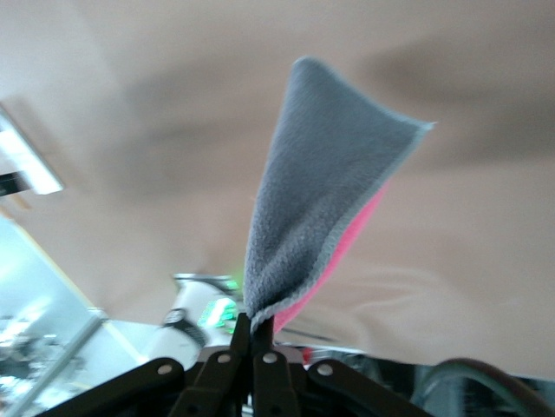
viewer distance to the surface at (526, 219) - 19.6 inches
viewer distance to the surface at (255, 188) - 25.7 inches
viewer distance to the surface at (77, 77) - 25.4 inches
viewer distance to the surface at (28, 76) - 27.2 inches
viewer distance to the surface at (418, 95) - 17.7 inches
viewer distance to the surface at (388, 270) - 25.9 inches
